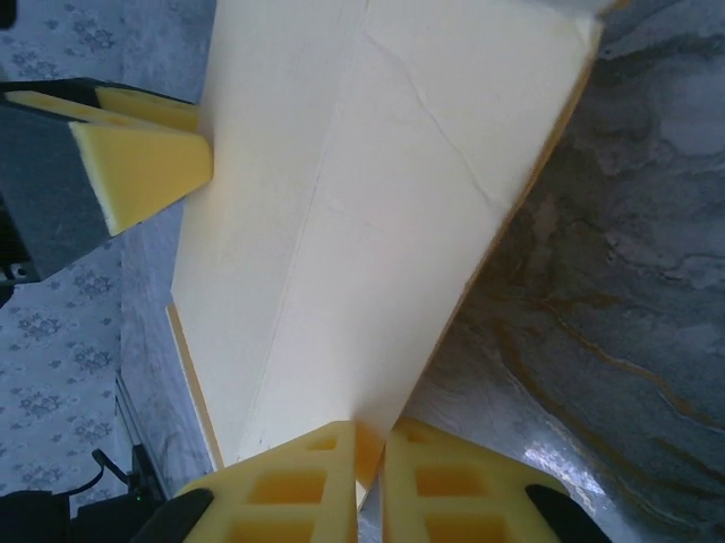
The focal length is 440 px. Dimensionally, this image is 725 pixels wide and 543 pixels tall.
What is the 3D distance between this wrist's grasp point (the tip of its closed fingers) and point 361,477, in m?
0.011

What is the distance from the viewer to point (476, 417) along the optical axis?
0.370 feet

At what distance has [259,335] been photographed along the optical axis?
0.134 meters

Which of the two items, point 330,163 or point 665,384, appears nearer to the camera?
point 665,384

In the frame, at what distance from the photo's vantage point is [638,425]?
0.268 feet

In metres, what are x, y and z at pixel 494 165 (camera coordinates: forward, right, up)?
(0.068, 0.020, 0.016)

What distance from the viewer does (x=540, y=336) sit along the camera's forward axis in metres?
0.098

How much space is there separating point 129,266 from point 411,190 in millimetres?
560

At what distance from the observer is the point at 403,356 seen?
8.6 cm

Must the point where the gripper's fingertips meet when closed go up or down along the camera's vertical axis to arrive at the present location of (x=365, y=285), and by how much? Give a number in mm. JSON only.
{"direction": "up", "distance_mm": 33}

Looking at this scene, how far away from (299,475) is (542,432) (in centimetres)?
5.6

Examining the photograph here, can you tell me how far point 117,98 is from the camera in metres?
0.180

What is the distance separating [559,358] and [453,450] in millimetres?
35

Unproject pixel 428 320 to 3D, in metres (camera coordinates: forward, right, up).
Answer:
(0.081, 0.012, -0.009)

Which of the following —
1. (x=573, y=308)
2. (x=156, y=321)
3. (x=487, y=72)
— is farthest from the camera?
(x=156, y=321)

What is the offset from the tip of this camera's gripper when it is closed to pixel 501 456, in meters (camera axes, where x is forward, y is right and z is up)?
(-0.020, 0.022, 0.005)

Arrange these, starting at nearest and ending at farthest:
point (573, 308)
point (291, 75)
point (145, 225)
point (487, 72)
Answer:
point (487, 72) < point (573, 308) < point (291, 75) < point (145, 225)

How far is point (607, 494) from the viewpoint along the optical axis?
86 mm

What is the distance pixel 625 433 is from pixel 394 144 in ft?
0.232

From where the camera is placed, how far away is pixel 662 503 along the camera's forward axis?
0.079m

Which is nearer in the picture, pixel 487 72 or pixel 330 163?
pixel 487 72

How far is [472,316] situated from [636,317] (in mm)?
39

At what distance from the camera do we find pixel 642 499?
81 millimetres

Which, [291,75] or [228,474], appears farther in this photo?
[291,75]

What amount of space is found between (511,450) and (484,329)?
2.9 cm

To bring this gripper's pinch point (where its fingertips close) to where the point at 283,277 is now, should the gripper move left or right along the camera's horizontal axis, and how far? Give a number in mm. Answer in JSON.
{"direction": "left", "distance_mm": 23}

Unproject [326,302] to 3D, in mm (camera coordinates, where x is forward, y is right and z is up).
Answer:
(106, -9, -7)
